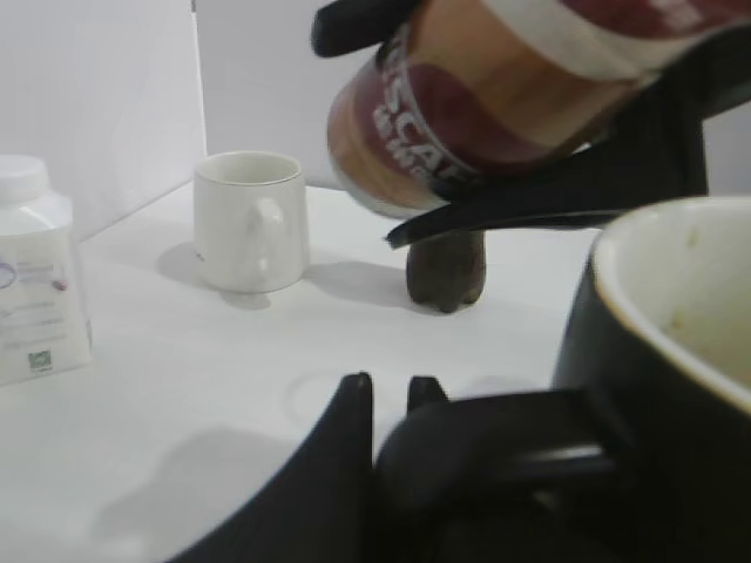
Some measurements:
Input: The white bottle or the white mug: which one is farther away from the camera?
Output: white mug
Input: Jaw opening for the white mug in meters? Digits only.
Output: 0.084
Input: Quick check: how far is the white mug located at [249, 218] from the white bottle located at [29, 287] in meters? Digits only.
Output: 0.143
Input: Depth estimate for the cup, please. Give it in meters. Digits only.
Output: 0.067
